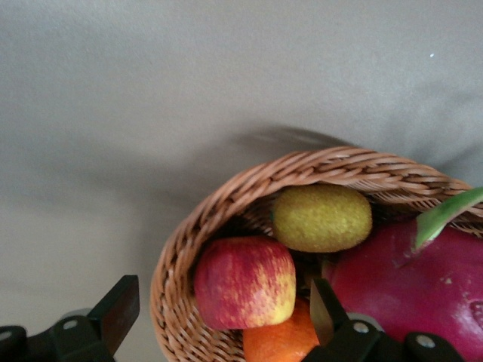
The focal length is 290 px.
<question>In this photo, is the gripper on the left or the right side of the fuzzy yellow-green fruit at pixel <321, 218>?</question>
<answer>left</answer>
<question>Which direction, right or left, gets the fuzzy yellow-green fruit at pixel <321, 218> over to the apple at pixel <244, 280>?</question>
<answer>left</answer>
